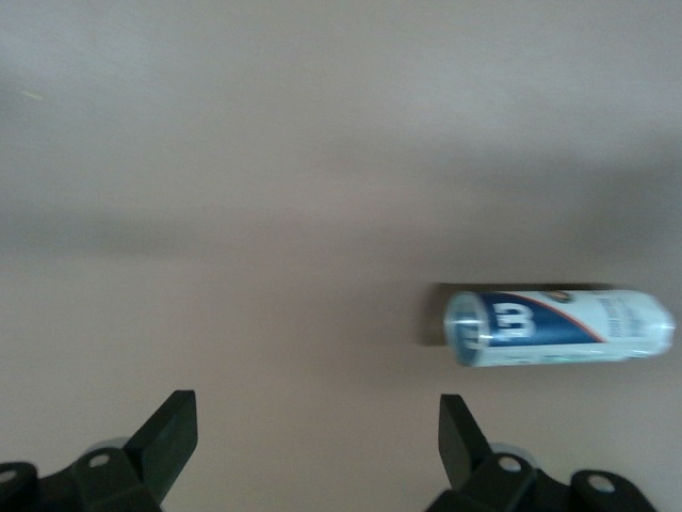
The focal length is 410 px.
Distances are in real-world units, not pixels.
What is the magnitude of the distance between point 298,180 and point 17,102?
8.82 inches

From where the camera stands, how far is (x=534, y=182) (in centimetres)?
40.5

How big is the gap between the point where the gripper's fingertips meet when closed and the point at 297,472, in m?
0.378

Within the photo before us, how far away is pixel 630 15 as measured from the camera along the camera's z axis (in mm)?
364

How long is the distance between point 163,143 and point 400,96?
0.205m

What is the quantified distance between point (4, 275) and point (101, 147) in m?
0.147

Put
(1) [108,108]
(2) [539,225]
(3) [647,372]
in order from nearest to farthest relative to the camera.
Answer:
1. (1) [108,108]
2. (2) [539,225]
3. (3) [647,372]

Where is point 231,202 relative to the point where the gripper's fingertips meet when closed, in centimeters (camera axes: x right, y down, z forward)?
(-9.0, -11.4, 20.3)

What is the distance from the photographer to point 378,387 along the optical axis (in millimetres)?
463

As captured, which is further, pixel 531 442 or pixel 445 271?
pixel 531 442

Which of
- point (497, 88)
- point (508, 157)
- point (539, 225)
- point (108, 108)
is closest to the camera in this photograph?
point (108, 108)

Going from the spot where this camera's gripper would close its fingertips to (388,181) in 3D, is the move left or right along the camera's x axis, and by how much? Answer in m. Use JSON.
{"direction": "right", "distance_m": 0.051}

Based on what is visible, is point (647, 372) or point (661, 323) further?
point (647, 372)

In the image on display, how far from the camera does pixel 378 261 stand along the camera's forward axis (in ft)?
1.343

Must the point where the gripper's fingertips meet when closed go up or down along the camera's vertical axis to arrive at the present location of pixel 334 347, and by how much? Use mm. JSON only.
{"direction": "down", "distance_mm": 29}

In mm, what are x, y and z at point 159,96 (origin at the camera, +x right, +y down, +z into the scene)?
(-149, -132, 330)

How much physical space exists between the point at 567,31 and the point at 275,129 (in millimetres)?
270

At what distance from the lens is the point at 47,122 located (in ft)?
1.064

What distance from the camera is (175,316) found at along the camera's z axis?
39.7cm

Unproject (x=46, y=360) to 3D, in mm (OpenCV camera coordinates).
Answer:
(-286, 95, 392)

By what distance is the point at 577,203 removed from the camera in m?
0.420

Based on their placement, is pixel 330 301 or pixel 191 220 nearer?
pixel 191 220

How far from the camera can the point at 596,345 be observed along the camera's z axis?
363mm

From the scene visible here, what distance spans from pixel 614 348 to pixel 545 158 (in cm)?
18.6

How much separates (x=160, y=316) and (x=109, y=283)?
0.054 meters

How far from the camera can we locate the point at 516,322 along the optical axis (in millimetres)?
355

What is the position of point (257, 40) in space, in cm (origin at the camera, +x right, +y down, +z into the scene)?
(-6.9, -17.5, 32.6)
